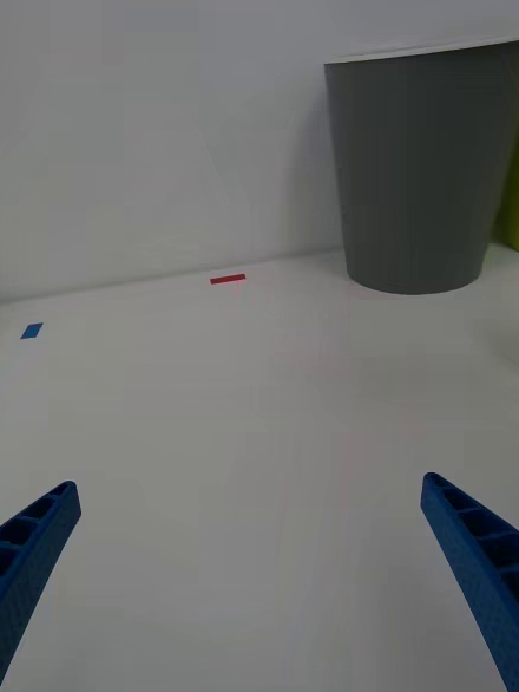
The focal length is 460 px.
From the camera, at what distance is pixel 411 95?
15.45 inches

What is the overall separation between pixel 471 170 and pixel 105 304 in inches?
16.99

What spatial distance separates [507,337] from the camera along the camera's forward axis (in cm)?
42.3

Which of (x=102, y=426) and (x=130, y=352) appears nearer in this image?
(x=102, y=426)

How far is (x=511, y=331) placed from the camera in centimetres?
43.0

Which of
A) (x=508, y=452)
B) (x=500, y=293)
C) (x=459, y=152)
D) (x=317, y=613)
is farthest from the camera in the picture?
(x=500, y=293)

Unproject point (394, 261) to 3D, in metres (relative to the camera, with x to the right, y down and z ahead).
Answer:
(0.142, -0.089, 0.493)

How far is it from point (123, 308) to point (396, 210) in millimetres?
329

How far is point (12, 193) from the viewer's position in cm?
55.4

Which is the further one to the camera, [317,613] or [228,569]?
[228,569]

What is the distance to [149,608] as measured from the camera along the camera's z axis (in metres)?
0.226

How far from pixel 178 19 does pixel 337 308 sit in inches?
13.58

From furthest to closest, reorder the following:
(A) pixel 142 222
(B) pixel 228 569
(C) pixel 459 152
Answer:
(A) pixel 142 222, (C) pixel 459 152, (B) pixel 228 569

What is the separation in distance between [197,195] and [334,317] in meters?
0.241

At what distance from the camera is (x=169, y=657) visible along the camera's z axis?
0.204 m

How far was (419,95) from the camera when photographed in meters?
0.391

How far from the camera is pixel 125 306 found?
1.863 feet

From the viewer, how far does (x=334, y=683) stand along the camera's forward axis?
18.6 centimetres

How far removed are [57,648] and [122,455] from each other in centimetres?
13.9

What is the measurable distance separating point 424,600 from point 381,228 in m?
0.362

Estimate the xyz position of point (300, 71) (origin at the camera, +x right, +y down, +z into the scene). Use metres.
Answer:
(0.046, -0.309, 0.528)

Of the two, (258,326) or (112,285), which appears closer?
(258,326)

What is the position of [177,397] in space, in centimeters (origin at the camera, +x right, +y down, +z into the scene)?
(-7.0, 4.4, 39.3)
